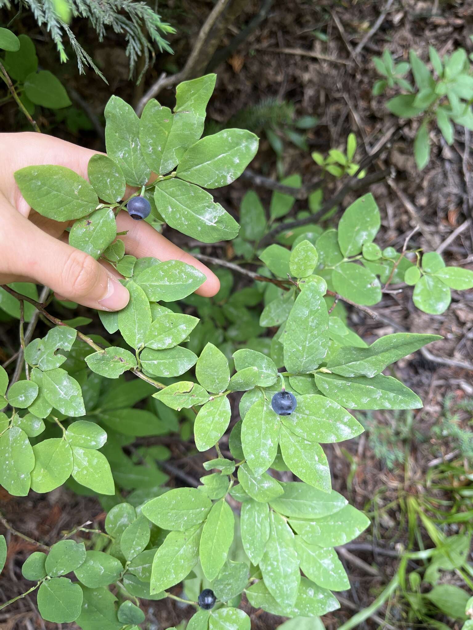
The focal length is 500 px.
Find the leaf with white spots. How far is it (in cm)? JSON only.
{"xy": [280, 563], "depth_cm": 23.4}
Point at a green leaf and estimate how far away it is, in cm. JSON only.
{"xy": [377, 354], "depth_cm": 20.6}
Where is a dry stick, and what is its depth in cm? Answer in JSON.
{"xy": [301, 53], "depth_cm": 47.3}
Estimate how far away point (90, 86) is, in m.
0.39
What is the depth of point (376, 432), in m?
0.49
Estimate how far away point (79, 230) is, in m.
0.22
